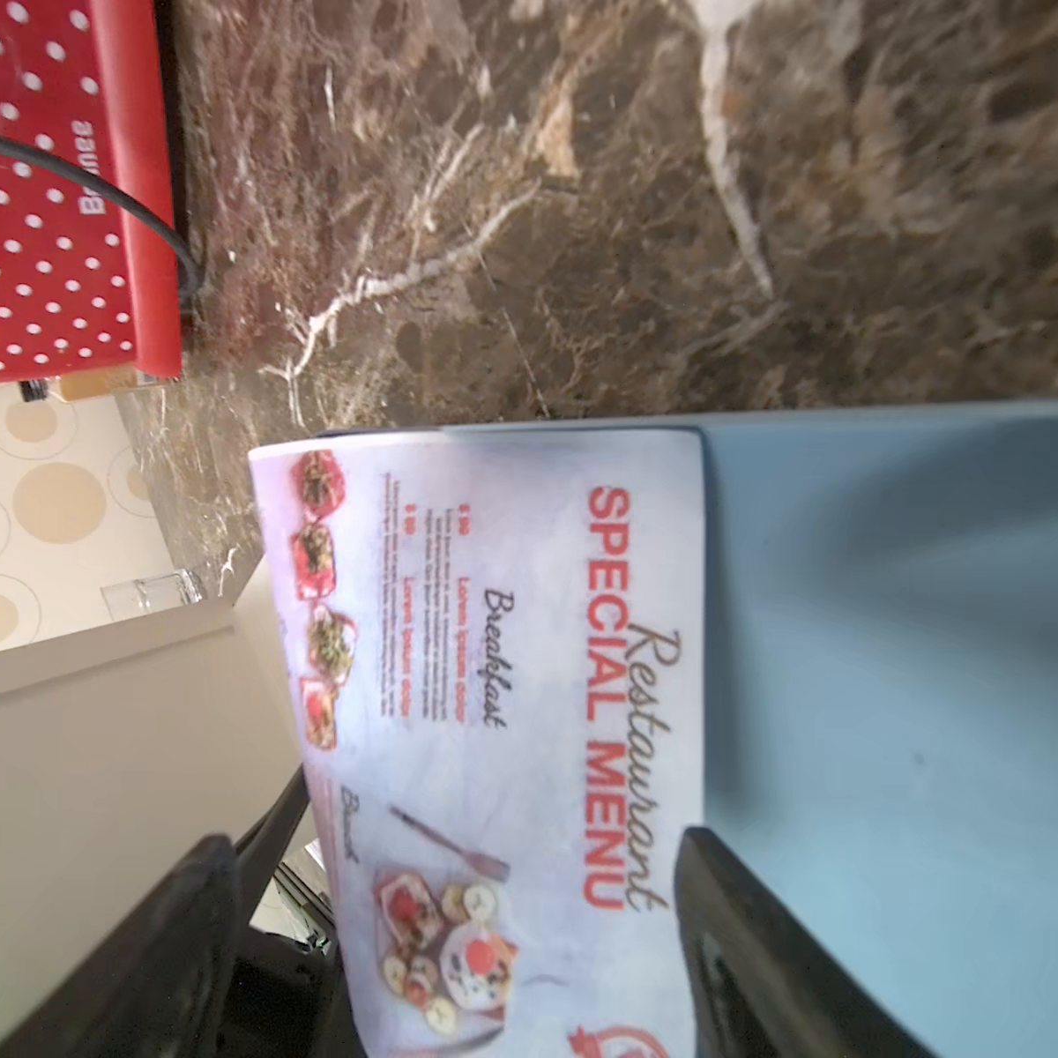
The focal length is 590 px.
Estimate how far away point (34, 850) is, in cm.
28.6
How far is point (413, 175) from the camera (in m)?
0.182
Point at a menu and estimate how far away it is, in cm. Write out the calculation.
Location: (489, 567)
Opposite edges: (302, 743), (702, 743)
Size in the image = 702 − 302 = 400 px
Actual size ≈ 9.3 cm
Depth = focal length × actual size ÷ size in the image = 590 × 9.3 ÷ 400 = 13.7 cm
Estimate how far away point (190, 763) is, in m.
0.350
